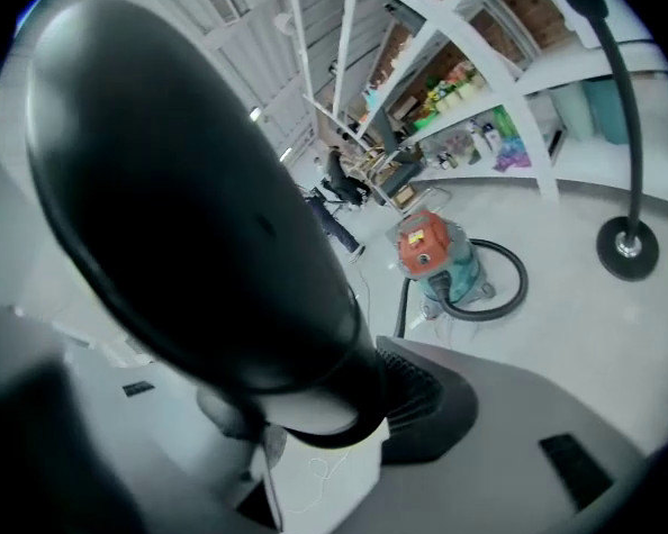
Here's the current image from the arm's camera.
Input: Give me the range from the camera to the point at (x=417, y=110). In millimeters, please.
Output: It's about 1225 mm away.
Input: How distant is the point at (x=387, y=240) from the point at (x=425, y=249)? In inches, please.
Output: Looks like 50.3 in.
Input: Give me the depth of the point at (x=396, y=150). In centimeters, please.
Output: That's 109.0 cm.
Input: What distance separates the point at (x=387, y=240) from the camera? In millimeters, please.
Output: Close to 1809 mm.
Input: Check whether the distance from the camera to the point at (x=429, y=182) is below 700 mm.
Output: nope
